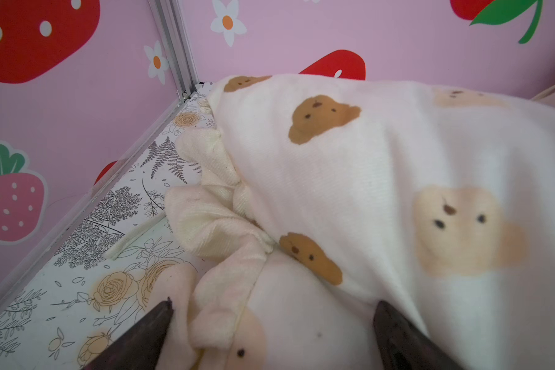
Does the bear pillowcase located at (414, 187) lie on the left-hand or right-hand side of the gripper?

Right

